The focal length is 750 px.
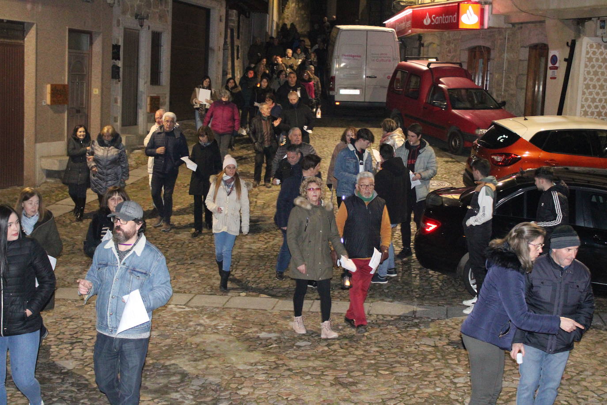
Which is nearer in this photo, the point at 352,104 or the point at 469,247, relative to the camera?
the point at 469,247

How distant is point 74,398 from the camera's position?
6.14 metres

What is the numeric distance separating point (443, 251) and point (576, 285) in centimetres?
379

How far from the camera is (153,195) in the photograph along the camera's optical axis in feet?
38.1

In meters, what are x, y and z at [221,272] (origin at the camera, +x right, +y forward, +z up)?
(-0.99, 9.07, -0.84)

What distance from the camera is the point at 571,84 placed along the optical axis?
1945 cm

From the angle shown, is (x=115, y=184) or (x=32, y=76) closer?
(x=115, y=184)

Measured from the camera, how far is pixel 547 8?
1819 centimetres

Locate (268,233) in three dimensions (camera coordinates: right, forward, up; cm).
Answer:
(-54, 1173, -48)

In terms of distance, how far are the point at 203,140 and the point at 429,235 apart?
3.92 meters

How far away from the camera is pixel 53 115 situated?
49.6 feet

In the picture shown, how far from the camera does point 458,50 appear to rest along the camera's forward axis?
28.0 meters

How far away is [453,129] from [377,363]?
12.0 meters

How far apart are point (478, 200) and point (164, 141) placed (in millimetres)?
5381

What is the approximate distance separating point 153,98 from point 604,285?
1397 centimetres

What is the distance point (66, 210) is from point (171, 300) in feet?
16.1

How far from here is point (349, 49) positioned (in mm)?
22828

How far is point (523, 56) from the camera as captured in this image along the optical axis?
75.8 ft

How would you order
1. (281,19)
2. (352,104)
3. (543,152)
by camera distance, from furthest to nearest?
(281,19) > (352,104) > (543,152)

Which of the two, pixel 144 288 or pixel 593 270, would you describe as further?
pixel 593 270

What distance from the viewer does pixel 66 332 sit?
7578mm

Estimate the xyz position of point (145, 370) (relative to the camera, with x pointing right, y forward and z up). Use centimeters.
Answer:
(-141, 672, -150)

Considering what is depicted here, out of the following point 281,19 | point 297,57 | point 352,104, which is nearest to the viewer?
point 352,104
